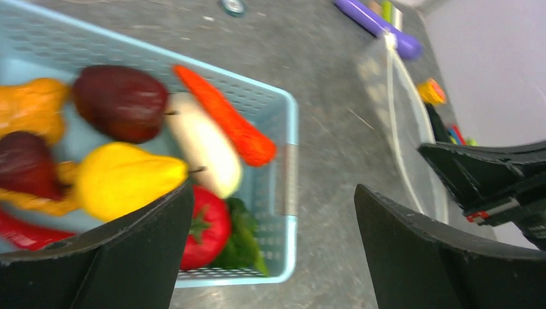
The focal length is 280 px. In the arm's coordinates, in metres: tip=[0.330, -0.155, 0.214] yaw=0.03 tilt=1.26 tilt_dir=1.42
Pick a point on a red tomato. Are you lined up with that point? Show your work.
Red tomato: at (211, 221)
Spot straight below the gripper: (203, 216)
Gap right in the image: about 0.009 m
Gap up in the image: about -0.004 m
Image right, in the arm's axes = (cos(yaw), sin(yaw)) = (cos(0.03), sin(0.03)) = (1.000, 0.030)
Image up, in the arm's axes = (-sin(yaw), cos(yaw)) = (-0.030, 1.000)
Move = gap right * image right + gap up * image up = 0.009 * (1.000, 0.030) + (-0.004) * (-0.030, 1.000) = (0.009, -0.004) m
Goal = tip + move = (0.330, -0.155) + (0.009, -0.004) = (0.339, -0.159) m
Distance to move = sqrt(0.009^2 + (-0.004)^2) = 0.010 m
Lined up (within 0.02 m)? 0.010 < 0.02, so yes
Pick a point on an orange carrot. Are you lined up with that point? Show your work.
Orange carrot: at (255, 146)
Spot straight below the gripper: (203, 216)
Gap right in the image: about 0.050 m
Gap up in the image: about 0.079 m
Image right, in the arm's axes = (cos(yaw), sin(yaw)) = (cos(0.03), sin(0.03)) = (1.000, 0.030)
Image up, in the arm's axes = (-sin(yaw), cos(yaw)) = (-0.030, 1.000)
Move = gap right * image right + gap up * image up = 0.050 * (1.000, 0.030) + 0.079 * (-0.030, 1.000) = (0.048, 0.081) m
Goal = tip + move = (0.330, -0.155) + (0.048, 0.081) = (0.378, -0.074) m
Distance to move = sqrt(0.048^2 + 0.081^2) = 0.094 m
Lined up (within 0.02 m)? 0.094 >= 0.02, so no
